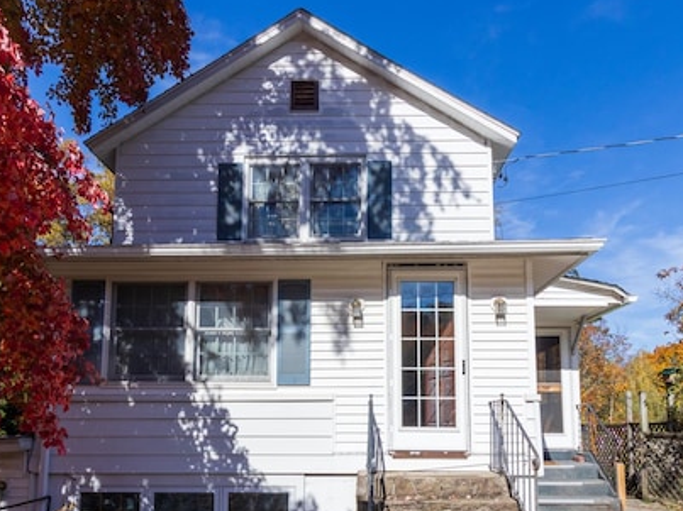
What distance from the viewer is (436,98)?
8.57 m

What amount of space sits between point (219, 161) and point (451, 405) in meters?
4.53

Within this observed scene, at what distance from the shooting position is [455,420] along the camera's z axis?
24.3 ft

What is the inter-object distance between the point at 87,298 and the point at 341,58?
187 inches

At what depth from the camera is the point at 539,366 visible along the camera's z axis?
11.2 meters

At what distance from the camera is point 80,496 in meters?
7.23

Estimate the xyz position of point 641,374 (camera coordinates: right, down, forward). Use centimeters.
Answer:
(906, 361, 1829)

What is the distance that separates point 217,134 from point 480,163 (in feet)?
12.1

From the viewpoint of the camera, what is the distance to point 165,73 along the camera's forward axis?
8756 mm

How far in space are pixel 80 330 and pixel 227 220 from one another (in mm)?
3243

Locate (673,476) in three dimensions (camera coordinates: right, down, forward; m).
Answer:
(5.35, 3.56, 9.67)

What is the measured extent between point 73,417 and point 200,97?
460 cm

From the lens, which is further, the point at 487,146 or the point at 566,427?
the point at 566,427

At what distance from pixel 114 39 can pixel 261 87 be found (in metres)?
1.99

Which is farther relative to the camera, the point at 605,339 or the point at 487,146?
the point at 605,339

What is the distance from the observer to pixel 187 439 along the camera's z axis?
23.8ft

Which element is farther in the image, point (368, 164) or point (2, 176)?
point (368, 164)

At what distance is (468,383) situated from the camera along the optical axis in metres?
7.42

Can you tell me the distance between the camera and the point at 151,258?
739 cm

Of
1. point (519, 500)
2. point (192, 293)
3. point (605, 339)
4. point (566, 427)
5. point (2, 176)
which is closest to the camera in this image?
point (2, 176)

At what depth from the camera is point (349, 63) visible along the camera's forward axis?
29.3 feet

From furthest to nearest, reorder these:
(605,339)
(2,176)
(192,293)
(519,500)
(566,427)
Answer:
(605,339) > (566,427) > (192,293) > (519,500) > (2,176)

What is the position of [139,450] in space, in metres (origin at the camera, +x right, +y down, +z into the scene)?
(-2.38, 2.32, 7.24)
